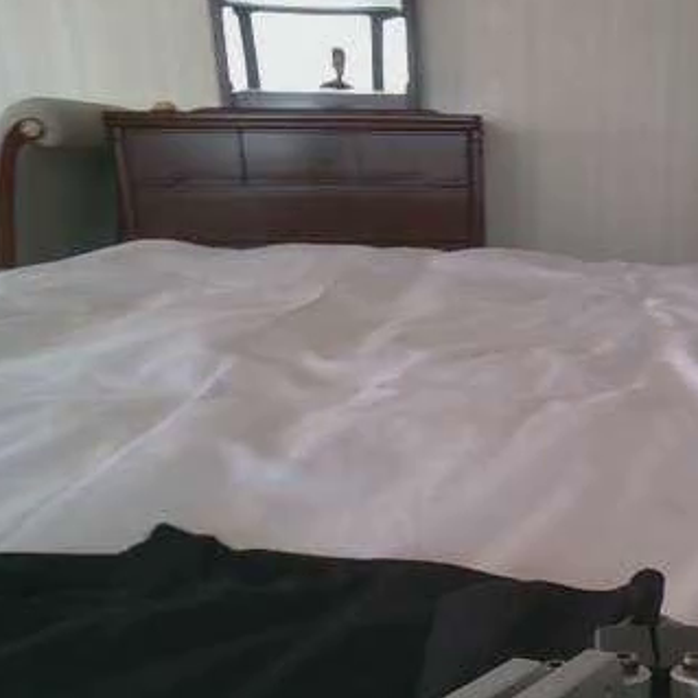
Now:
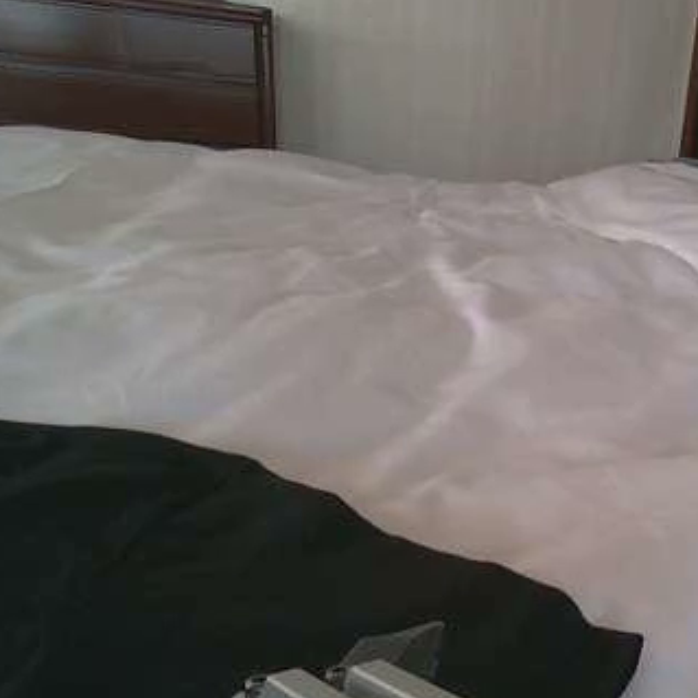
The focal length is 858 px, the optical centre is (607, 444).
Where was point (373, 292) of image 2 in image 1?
[625, 392]
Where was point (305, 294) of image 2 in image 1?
[561, 399]
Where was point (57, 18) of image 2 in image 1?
[302, 145]
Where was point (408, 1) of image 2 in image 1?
[602, 95]
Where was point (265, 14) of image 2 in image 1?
[476, 121]
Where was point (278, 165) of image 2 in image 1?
[502, 261]
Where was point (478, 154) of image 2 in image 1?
[671, 233]
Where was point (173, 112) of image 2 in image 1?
[395, 217]
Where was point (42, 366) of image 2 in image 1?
[332, 490]
